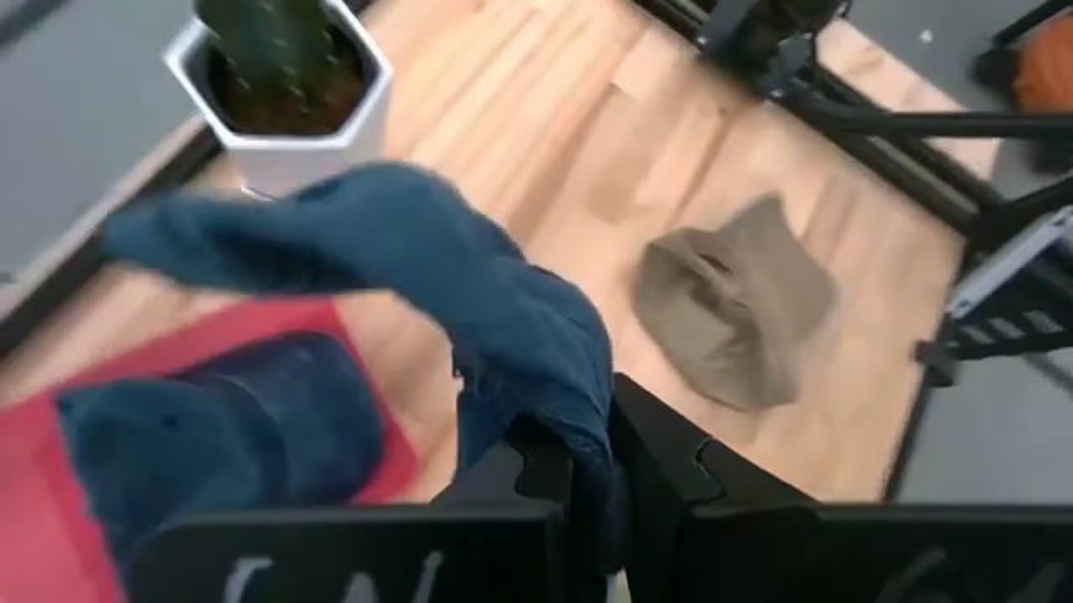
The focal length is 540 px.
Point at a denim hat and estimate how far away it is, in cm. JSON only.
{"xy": [252, 432], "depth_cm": 39.2}
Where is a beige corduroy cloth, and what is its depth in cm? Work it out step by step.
Pixel: (735, 293)
Opposite edges: (690, 229), (797, 391)
Size in the image = √((797 − 690)² + (391 − 229)²) = 194 px
Real size ≈ 20.0 cm
Distance = focal length × real size ÷ size in the image = 540 × 20.0 ÷ 194 = 55.7 cm
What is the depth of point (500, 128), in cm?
56.7
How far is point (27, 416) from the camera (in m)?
0.41
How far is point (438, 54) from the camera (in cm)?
57.3
